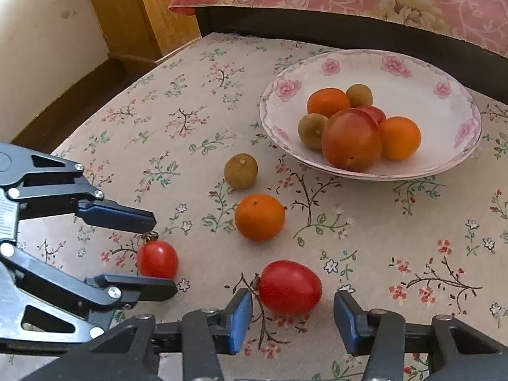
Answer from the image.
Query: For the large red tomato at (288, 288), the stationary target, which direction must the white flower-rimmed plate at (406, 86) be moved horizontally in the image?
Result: left
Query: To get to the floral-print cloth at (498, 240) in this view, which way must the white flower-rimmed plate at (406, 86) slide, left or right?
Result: right
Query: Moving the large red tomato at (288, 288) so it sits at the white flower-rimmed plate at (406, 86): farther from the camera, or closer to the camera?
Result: farther
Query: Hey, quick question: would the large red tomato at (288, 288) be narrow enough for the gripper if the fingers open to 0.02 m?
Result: no
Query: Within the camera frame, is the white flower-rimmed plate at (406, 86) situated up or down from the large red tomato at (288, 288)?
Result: up
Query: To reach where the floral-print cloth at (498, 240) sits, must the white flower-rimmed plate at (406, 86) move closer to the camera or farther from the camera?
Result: closer
